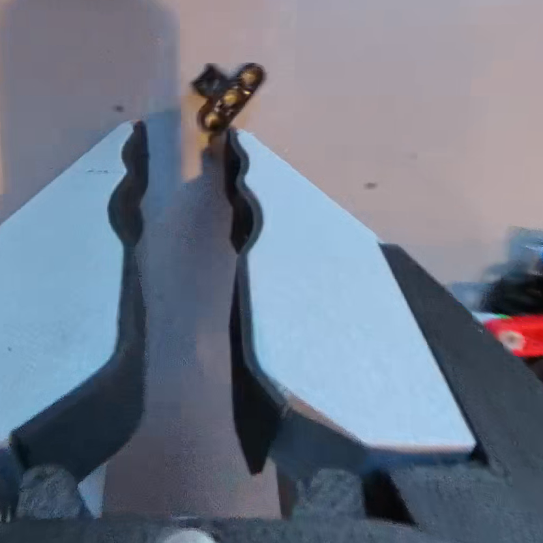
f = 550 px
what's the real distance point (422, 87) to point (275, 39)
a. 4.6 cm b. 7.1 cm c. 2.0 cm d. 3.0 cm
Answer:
a.
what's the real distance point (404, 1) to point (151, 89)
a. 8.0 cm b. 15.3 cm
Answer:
a.
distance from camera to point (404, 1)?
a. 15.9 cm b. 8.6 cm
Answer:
a.
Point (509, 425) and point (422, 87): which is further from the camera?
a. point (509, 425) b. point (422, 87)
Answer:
b.
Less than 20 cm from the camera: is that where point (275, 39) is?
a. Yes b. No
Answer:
a.
